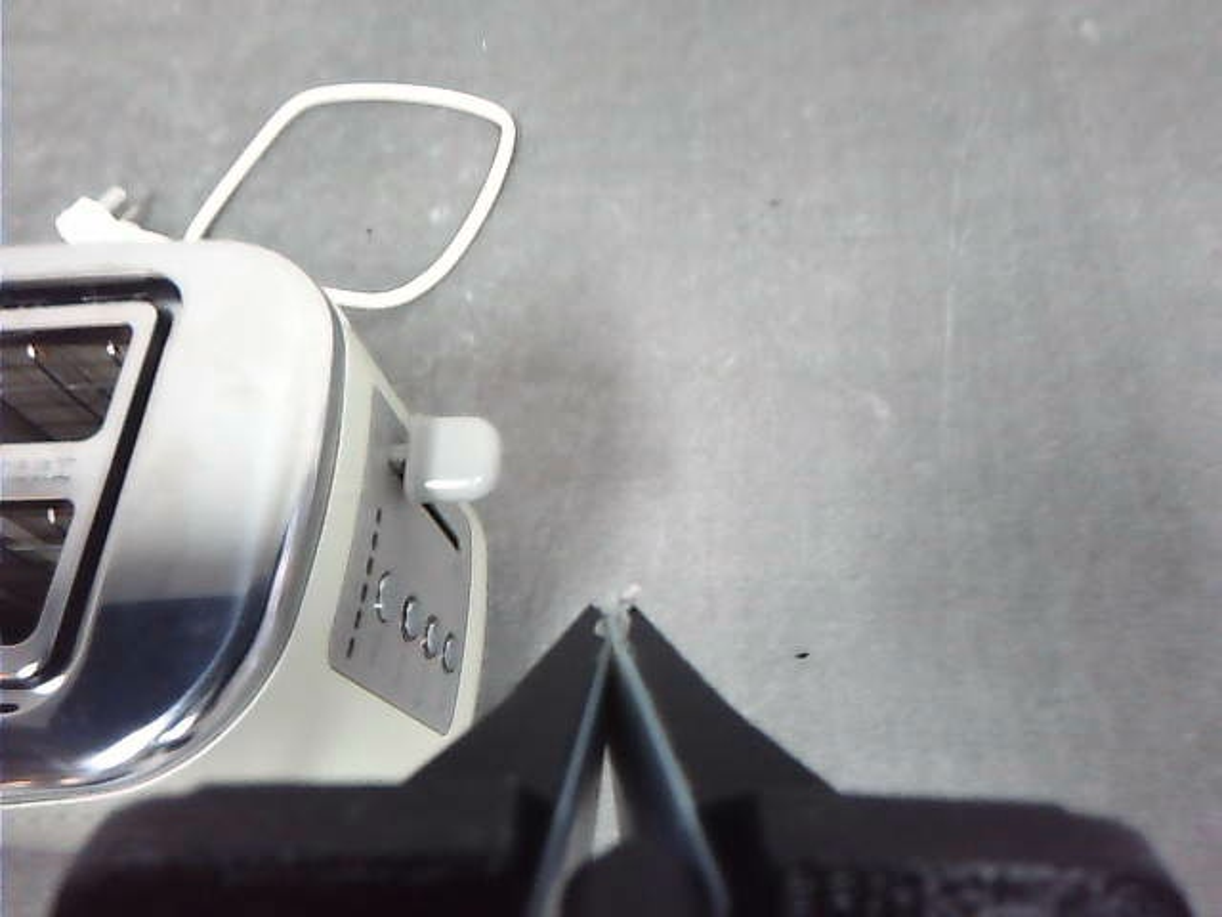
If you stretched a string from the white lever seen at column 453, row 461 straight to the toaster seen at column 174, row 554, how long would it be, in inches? Somewhere around 3.2 inches.
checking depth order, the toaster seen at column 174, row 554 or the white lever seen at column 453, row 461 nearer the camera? It looks like the toaster is nearer.
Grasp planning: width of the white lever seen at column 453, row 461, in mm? That'd be about 29 millimeters.
